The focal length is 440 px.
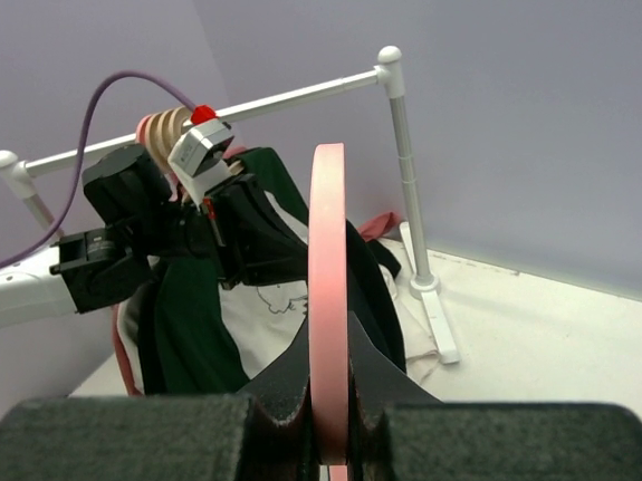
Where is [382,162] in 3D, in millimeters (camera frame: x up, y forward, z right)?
(161, 909, 127)

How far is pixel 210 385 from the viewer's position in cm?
56.8

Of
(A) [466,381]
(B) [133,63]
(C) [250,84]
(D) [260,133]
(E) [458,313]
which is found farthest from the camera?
(D) [260,133]

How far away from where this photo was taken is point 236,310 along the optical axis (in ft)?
2.155

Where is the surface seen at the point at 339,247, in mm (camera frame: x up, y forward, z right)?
(-1, 85, 4)

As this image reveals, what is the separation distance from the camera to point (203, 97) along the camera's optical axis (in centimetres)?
101.1

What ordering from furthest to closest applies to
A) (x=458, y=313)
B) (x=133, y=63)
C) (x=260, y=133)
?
(x=260, y=133) > (x=133, y=63) > (x=458, y=313)

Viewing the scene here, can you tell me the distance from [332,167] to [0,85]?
826 mm

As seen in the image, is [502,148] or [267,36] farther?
[267,36]

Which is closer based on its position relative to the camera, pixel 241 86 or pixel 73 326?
pixel 73 326

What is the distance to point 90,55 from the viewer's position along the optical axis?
2.633 feet

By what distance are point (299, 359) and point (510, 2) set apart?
671 millimetres

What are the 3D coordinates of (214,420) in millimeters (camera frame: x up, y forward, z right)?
(-14, 33, -8)

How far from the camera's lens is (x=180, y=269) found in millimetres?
551

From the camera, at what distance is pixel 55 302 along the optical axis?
429 mm

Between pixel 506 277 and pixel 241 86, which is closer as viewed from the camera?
pixel 506 277

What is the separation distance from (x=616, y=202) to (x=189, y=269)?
654mm

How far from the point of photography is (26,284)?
417 mm

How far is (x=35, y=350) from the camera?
0.840 m

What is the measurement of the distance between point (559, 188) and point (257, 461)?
0.798m

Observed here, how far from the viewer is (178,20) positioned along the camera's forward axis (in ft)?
3.021

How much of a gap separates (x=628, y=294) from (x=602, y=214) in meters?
0.156

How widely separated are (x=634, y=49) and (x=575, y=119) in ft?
0.375
